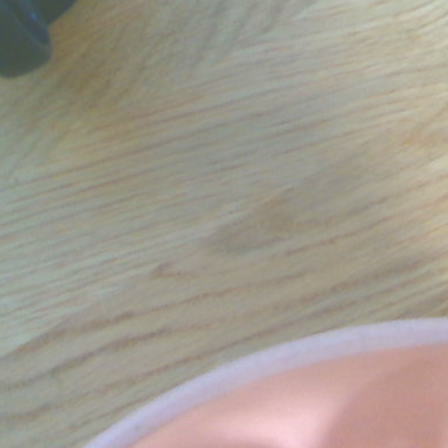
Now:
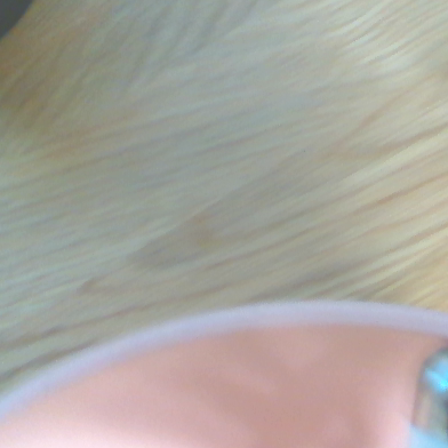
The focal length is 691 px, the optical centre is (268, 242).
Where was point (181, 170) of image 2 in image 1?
[255, 153]
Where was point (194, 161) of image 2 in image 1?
[269, 144]
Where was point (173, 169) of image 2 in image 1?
[246, 152]
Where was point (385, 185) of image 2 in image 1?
out of view
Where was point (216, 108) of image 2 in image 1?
[291, 89]
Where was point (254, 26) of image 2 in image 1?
[329, 6]
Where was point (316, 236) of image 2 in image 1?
[398, 222]
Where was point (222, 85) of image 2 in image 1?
[296, 65]
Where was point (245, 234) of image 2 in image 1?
[323, 220]
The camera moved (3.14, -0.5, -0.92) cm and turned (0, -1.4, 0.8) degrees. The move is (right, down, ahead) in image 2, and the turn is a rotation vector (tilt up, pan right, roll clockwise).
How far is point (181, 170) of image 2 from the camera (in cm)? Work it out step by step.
Match in image 1: (255, 153)
Lens distortion: small
Without the rotation = (255, 153) rotated by (0, 1.4, -0.8) degrees = (271, 153)
Disparity in x = 271 - 181 = 90 px
Pixels from centre = 271 - 268 = 3 px
Depth = (focal length × move right - pixels from centre × move ahead) / disparity = (691 × 3.14 - 3 × (-0.92)) / 90 = (2169.74 - (-2.76)) / 90 = 2172.5 / 90 = 24.1 cm
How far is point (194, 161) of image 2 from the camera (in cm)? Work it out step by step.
Match in image 1: (269, 144)
Lens distortion: small
Without the rotation = (269, 144) rotated by (0, 1.4, -0.8) degrees = (285, 144)
Disparity in x = 285 - 194 = 91 px
Pixels from centre = 285 - 268 = 17 px
Depth = (focal length × move right - pixels from centre × move ahead) / disparity = (691 × 3.14 - 17 × (-0.92)) / 91 = (2169.74 - (-15.64)) / 91 = 2185.38 / 91 = 24.0 cm
